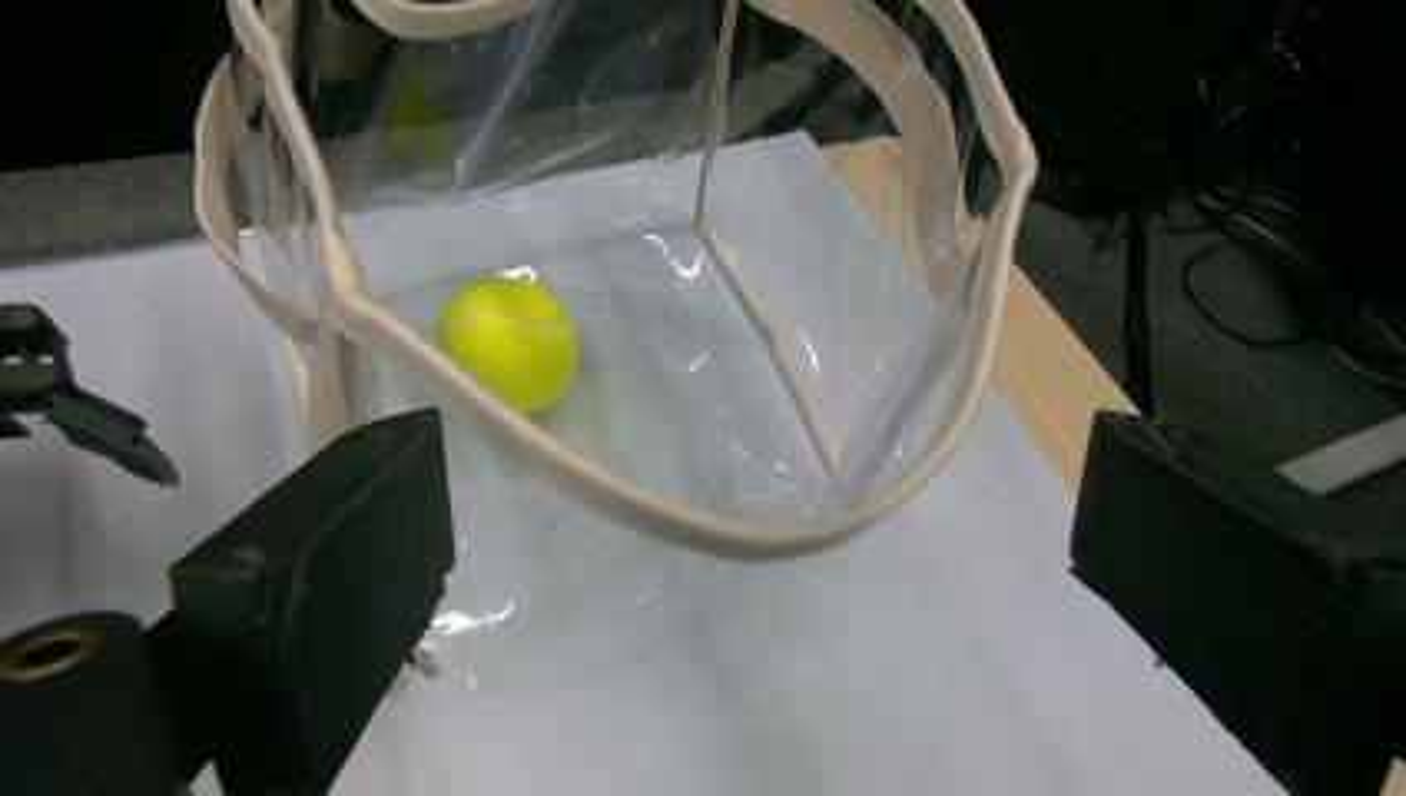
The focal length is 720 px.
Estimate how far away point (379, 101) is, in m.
0.279
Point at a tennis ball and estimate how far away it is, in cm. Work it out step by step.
Position in the image: (505, 330)
Opposite edges: (459, 293), (568, 380)
Apparent span = √((568 - 459)² + (380 - 293)²) = 139 px
Actual span ≈ 6.2 cm
Depth = focal length × actual span / apparent span = 720 × 6.2 / 139 = 32.1 cm
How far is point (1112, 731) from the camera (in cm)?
31.5
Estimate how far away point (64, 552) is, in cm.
30.2
